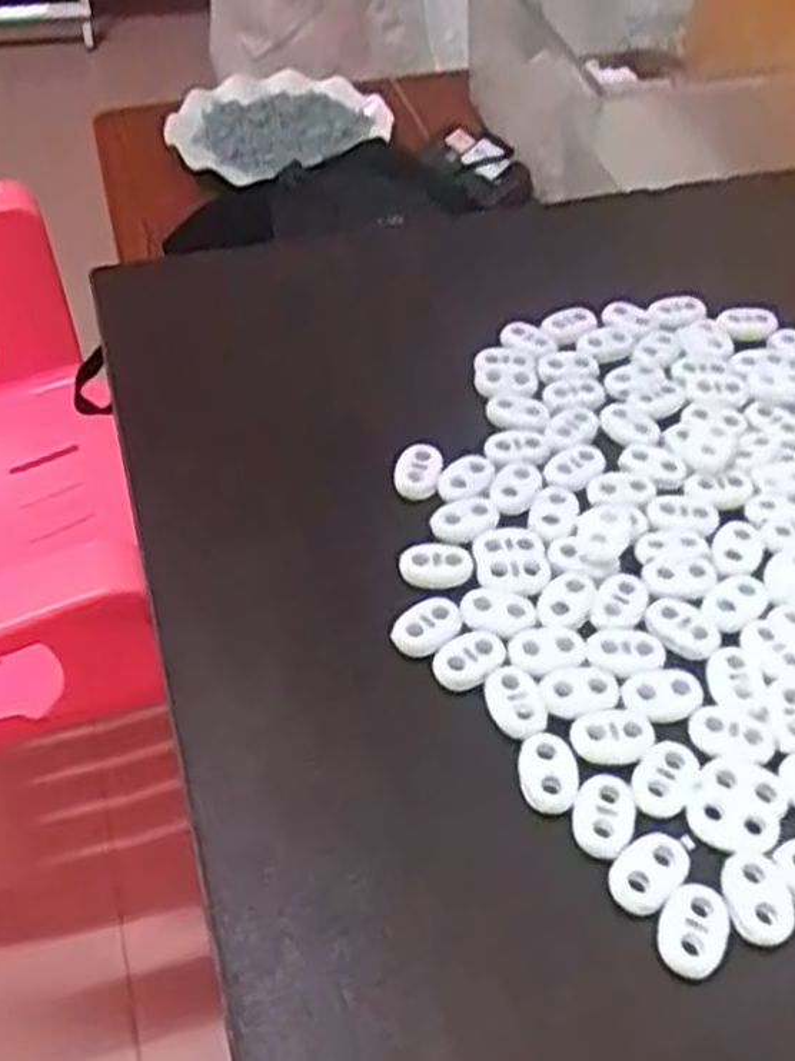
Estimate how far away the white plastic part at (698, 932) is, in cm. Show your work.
Edge pixels: (693, 882), (693, 981)
Physical span: about 2.4 cm
Span in the image = 981 - 882 = 99 px
Focal length: about 1090 px
Depth = focal length * physical span / span in the image = 1090 * 2.4 / 99 = 26.4 cm
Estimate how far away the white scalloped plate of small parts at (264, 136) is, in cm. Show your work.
Edge pixels: (182, 162), (381, 97)
Physical span: about 17.8 cm
Span in the image = sqrt((381 - 182)^2 + (162 - 97)^2) = 209 px
Depth = focal length * physical span / span in the image = 1090 * 17.8 / 209 = 92.8 cm
